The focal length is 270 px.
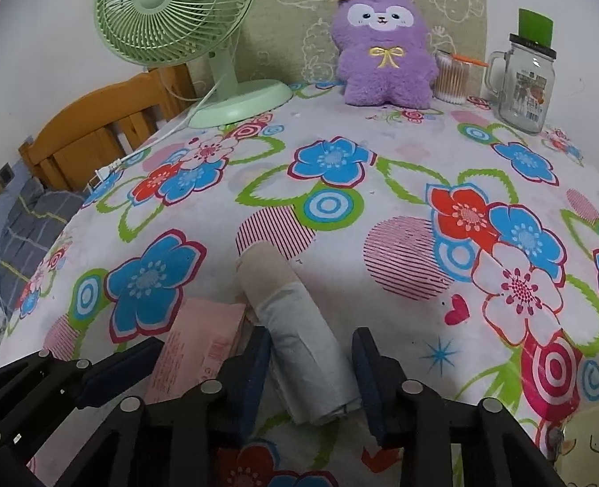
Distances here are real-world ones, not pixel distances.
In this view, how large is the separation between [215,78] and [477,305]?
429 mm

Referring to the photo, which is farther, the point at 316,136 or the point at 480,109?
the point at 480,109

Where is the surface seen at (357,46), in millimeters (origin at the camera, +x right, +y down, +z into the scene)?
(72, -260, 284)

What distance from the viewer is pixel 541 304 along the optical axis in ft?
0.369

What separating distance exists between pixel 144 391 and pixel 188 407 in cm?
7.9

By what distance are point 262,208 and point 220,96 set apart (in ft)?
0.882

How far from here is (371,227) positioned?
171 millimetres

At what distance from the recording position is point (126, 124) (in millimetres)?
534

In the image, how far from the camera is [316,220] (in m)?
0.182

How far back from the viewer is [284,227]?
18.2cm

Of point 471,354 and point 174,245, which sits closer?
point 471,354

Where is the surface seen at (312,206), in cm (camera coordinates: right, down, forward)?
(0.9, -2.6, 19.3)

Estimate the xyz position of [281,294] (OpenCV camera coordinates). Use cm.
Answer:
(-0.9, 2.4, 12.5)

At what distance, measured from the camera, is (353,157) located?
233mm

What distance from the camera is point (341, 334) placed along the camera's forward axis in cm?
12.6

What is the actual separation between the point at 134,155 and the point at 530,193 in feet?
1.607

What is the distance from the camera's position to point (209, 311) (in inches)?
5.40

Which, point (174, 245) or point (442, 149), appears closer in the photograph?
point (174, 245)

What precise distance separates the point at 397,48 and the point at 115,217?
380mm

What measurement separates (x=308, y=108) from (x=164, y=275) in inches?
11.05

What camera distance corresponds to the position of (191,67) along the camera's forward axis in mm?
452

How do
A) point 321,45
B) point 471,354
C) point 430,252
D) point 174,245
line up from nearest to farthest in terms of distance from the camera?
point 471,354 < point 430,252 < point 174,245 < point 321,45

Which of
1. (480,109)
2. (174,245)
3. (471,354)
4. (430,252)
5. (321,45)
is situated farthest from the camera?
(321,45)
